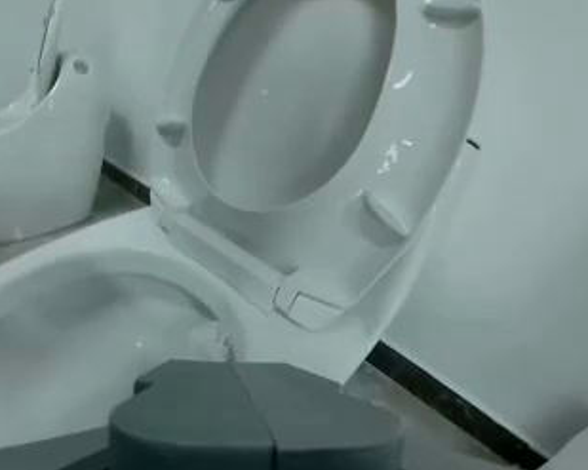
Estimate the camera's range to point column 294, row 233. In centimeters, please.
Around 28.9 cm

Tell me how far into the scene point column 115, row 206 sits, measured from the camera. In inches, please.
Around 43.6 in

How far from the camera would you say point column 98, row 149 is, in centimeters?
Around 87.3 cm

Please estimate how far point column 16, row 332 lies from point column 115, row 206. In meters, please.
Around 1.025 m

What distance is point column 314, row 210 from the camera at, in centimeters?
Around 26.8 cm

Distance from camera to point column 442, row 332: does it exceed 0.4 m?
Yes

